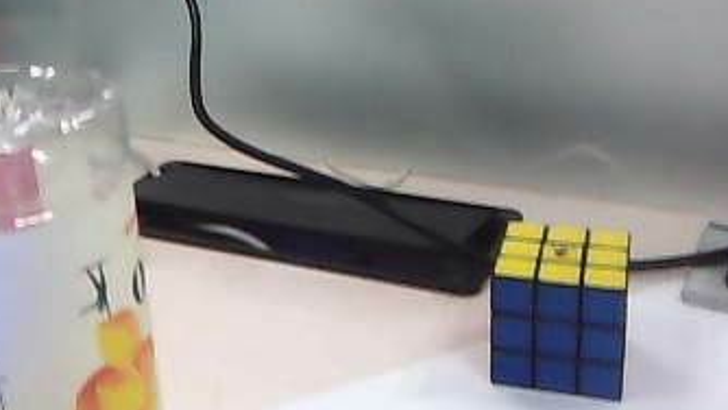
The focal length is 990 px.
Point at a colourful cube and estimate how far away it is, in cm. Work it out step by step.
Position in the image: (559, 291)
Edges: (555, 389), (562, 226)
Size in pixels = √((562 − 555)² + (389 − 226)²) = 163 px
Real size ≈ 7.6 cm
Distance from the camera = focal length × real size ÷ size in pixels = 990 × 7.6 ÷ 163 = 46.2 cm
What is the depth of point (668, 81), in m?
0.593
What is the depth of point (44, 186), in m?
0.242
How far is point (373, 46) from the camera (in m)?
0.675
